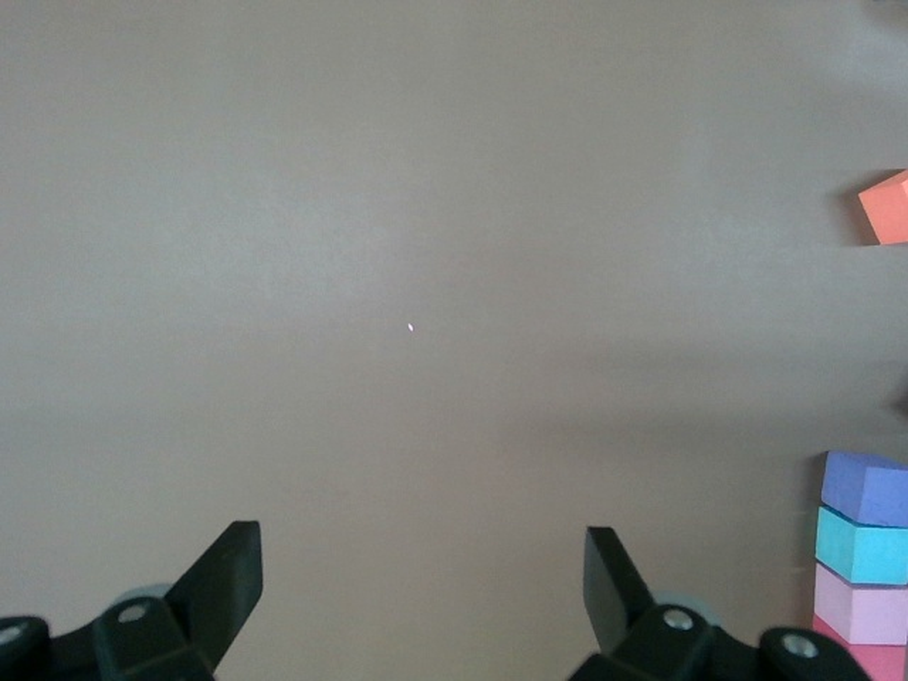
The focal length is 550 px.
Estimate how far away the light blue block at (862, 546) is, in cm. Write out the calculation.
Actual span ~ 6.5 cm
Edge pixels: (853, 583), (869, 524)
Span in the image = sqrt((869 - 853)**2 + (583 - 524)**2) = 61 px
Distance = focal length * actual span / span in the image = 550 * 6.5 / 61 = 58.6 cm
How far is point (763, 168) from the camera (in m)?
0.587
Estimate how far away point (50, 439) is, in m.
0.628
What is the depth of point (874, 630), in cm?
57.1
